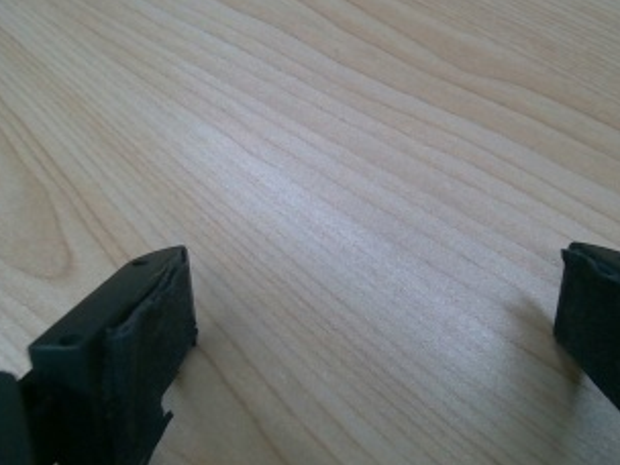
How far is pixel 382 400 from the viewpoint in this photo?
9.5 centimetres

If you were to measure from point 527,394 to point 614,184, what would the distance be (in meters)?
0.067

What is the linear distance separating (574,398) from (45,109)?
164 millimetres

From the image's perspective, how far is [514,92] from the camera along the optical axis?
136mm

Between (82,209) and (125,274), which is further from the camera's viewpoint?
(82,209)

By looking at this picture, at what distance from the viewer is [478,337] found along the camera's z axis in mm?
100

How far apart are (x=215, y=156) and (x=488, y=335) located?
0.287 feet

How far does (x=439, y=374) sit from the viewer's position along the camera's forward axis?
9.7 centimetres

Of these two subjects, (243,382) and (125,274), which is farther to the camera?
(243,382)

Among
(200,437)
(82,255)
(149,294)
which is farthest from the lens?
(82,255)

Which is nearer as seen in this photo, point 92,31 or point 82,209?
point 82,209

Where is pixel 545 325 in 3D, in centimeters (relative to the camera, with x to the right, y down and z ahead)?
(5.6, 2.2, 10.1)

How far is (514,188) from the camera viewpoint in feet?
0.391

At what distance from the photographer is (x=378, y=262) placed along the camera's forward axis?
11.1 cm

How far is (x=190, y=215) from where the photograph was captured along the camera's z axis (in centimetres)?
12.0

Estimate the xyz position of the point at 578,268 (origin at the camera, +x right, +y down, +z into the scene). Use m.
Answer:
(0.050, 0.007, 0.079)

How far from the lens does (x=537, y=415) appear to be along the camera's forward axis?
92mm

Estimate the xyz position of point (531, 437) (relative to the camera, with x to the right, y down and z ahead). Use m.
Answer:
(0.047, 0.043, 0.090)

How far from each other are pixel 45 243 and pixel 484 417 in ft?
0.375

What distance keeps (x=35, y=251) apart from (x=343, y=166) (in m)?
0.083

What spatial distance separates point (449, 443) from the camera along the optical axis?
0.090 m

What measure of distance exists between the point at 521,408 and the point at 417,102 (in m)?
0.090

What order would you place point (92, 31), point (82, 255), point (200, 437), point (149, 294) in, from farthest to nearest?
point (92, 31)
point (82, 255)
point (200, 437)
point (149, 294)
